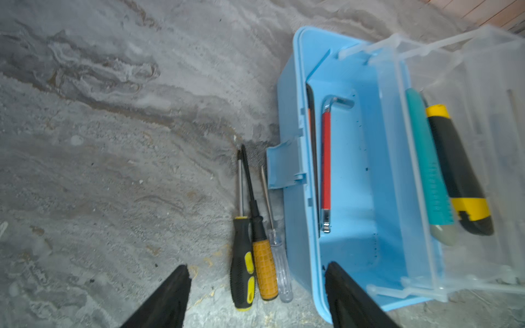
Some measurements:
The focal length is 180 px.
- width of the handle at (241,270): 0.022 metres.
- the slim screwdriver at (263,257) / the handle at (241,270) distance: 0.026 metres.
